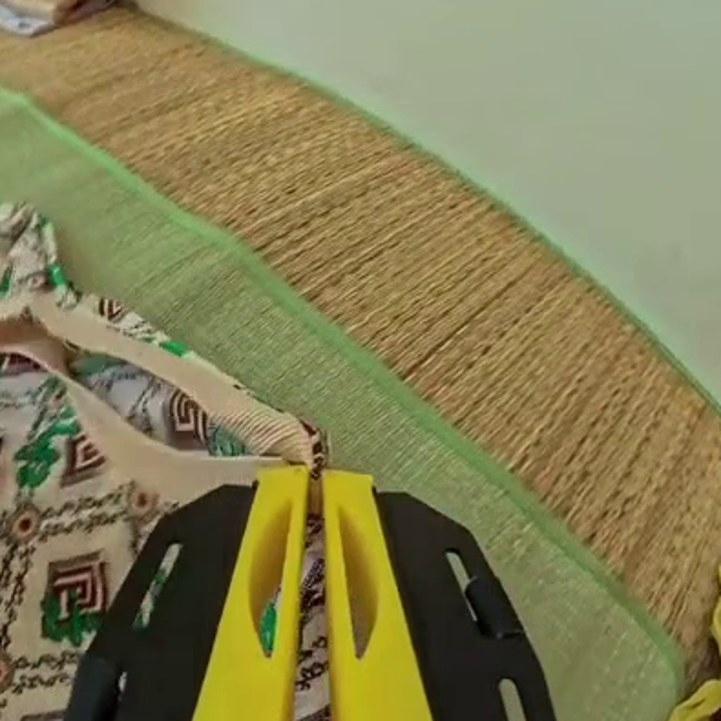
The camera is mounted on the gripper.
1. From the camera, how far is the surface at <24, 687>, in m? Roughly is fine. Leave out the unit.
0.17
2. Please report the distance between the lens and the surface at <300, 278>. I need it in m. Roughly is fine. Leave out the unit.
0.35
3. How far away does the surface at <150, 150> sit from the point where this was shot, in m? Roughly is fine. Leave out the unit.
0.41
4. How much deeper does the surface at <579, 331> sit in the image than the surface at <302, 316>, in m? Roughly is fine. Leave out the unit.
0.06
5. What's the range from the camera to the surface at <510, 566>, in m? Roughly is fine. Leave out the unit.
0.27
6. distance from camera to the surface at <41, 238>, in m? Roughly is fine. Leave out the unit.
0.32
